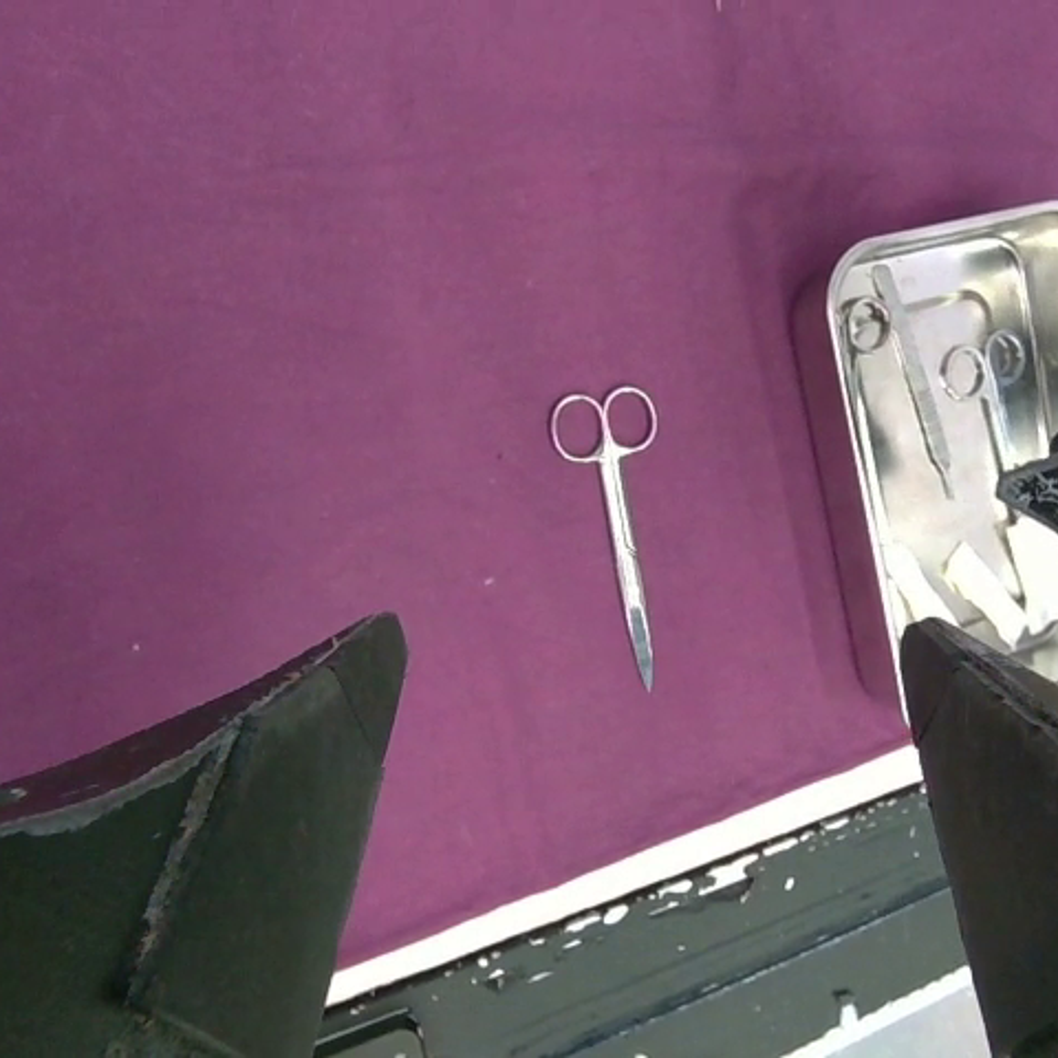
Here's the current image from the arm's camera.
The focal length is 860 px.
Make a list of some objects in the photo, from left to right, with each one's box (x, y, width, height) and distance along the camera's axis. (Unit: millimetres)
1. silver scissors: [549, 386, 108, 306], 381 mm
2. white plastic piece: [882, 542, 75, 82], 439 mm
3. silver scissors: [941, 331, 86, 143], 449 mm
4. white plastic piece: [943, 542, 84, 106], 456 mm

